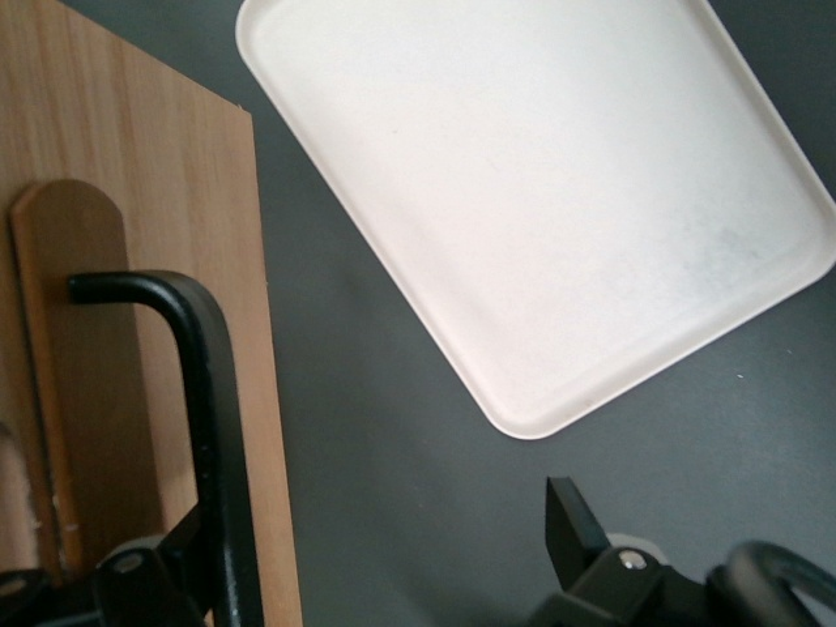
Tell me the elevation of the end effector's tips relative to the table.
approx. 23 centimetres
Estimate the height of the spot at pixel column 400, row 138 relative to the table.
approx. 0 centimetres
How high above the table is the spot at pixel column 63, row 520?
approx. 29 centimetres
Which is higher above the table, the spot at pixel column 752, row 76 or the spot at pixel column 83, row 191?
the spot at pixel column 83, row 191
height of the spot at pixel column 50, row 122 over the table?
approx. 26 centimetres
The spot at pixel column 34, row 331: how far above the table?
approx. 28 centimetres
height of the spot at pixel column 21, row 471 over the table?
approx. 29 centimetres
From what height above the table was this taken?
approx. 38 centimetres
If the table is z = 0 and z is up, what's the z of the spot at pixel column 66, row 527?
approx. 29 centimetres
